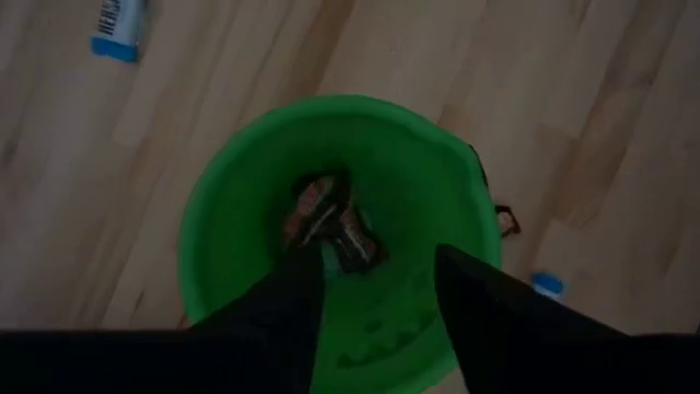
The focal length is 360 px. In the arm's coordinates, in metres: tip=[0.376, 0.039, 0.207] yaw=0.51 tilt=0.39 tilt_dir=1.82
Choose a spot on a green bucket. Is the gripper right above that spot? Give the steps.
Green bucket: at (385, 354)
Going straight down, the gripper lands at: (342, 230)
Error right in the image ≈ 0.021 m
Error up in the image ≈ -0.071 m
Image right, in the arm's axes = (cos(yaw), sin(yaw)) = (cos(0.51), sin(0.51)) = (0.873, 0.488)
Image up, in the arm's axes = (-sin(yaw), cos(yaw)) = (-0.488, 0.873)
Move = error right × image right + error up × image up = 0.021 × (0.873, 0.488) + (-0.071) × (-0.488, 0.873) = (0.053, -0.052) m
Goal = tip + move = (0.376, 0.039) + (0.053, -0.052) = (0.429, -0.013) m
Length of the move = √(0.053² + (-0.052)²) = 0.074 m
Lined up (within 0.02 m)? 0.074 ≥ 0.02, so no
